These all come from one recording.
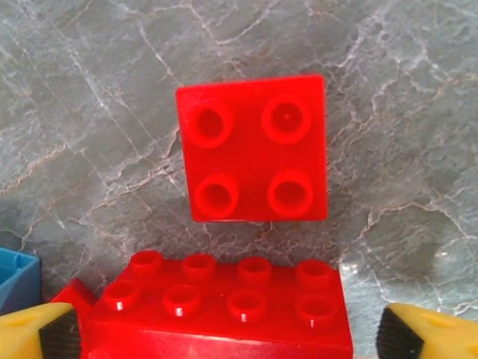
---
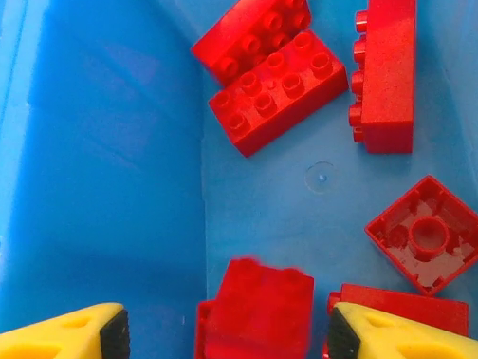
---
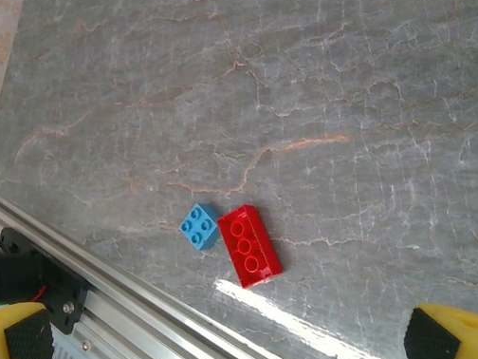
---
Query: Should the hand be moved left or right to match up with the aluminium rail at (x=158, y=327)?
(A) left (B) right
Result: A
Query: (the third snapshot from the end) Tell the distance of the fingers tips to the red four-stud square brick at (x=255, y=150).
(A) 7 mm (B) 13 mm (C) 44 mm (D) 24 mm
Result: C
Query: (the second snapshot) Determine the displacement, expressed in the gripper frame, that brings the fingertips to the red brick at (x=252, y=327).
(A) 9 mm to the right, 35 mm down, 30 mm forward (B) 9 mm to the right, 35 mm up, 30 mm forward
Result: A
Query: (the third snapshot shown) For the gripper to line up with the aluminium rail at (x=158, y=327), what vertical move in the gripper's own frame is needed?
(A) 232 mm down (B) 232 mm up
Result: A
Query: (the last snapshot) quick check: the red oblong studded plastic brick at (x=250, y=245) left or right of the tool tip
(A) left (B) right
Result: B
